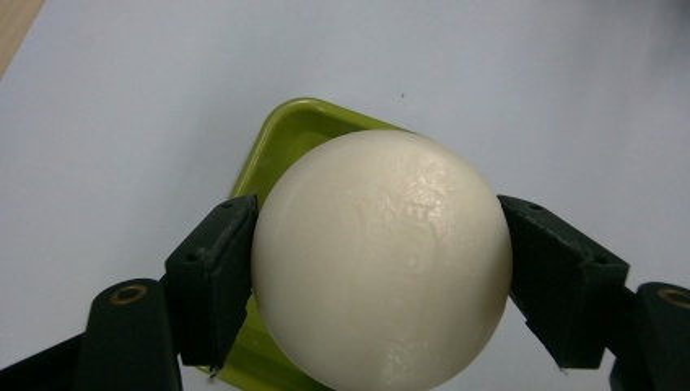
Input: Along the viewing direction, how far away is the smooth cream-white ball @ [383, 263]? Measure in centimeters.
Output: 7.5cm
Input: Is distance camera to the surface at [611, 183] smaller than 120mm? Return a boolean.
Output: false
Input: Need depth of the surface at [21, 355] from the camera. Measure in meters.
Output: 0.186m
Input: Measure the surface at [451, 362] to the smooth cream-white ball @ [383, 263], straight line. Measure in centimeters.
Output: 2.7cm
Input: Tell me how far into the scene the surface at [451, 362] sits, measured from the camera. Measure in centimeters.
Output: 7.7cm
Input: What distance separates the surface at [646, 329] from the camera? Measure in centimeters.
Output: 5.7cm
